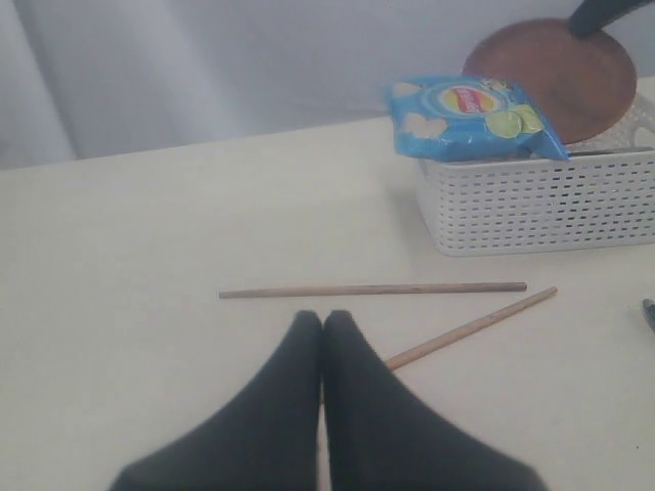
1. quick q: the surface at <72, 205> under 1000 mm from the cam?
Yes.
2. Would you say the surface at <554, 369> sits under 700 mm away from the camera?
Yes.
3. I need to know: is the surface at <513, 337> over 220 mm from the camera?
Yes.
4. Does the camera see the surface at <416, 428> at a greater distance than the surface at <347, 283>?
No.
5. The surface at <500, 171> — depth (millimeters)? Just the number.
380
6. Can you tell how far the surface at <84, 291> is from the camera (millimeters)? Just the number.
440
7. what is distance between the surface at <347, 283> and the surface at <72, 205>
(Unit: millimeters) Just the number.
343
